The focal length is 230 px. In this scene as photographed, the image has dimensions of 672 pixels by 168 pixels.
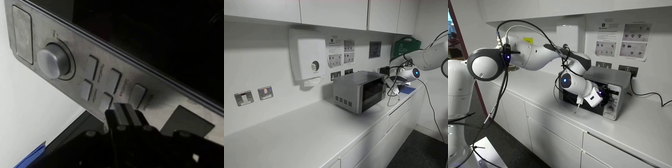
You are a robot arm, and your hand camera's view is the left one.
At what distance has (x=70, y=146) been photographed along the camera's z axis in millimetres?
109

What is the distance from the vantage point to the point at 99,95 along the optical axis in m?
0.192

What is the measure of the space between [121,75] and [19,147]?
31.2cm

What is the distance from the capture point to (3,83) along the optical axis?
27.1cm

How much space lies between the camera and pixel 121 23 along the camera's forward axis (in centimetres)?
14.5

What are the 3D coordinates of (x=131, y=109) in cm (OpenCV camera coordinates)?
(1.3, 1.7, 15.8)

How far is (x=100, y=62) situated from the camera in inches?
6.78

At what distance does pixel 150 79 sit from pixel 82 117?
0.466 metres

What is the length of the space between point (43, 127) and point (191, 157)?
1.240ft

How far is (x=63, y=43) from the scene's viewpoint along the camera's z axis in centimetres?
18.4

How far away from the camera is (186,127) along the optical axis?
157 mm

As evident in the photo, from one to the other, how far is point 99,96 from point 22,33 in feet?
0.311

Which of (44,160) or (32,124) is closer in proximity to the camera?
(44,160)

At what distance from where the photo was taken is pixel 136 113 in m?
0.152

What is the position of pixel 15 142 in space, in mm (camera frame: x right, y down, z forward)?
(-163, 99, 376)

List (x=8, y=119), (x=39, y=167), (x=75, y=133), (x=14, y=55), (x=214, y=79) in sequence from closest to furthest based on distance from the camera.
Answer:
1. (x=39, y=167)
2. (x=214, y=79)
3. (x=14, y=55)
4. (x=8, y=119)
5. (x=75, y=133)

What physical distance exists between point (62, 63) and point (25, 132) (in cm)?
25.0

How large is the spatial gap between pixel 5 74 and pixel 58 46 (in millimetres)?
116

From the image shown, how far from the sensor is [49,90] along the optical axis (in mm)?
379

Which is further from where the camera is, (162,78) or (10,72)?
(10,72)

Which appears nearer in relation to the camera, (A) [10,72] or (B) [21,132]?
(A) [10,72]

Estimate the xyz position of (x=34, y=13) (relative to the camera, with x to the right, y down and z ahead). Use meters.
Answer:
(-0.064, -0.058, 0.188)

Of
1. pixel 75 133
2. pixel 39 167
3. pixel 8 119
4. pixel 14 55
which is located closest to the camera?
pixel 39 167
